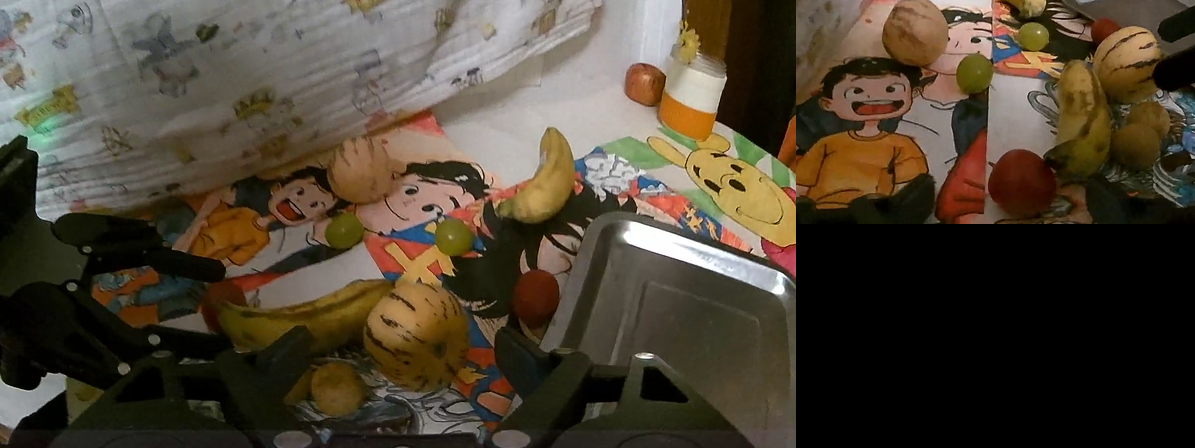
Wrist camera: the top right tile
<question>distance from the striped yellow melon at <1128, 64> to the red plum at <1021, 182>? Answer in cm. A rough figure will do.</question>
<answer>~11 cm</answer>
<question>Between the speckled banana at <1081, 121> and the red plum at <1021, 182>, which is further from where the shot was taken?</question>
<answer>It would be the speckled banana.</answer>
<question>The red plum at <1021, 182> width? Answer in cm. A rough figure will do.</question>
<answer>Approximately 3 cm.</answer>
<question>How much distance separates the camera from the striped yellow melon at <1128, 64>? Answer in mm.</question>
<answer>211 mm.</answer>
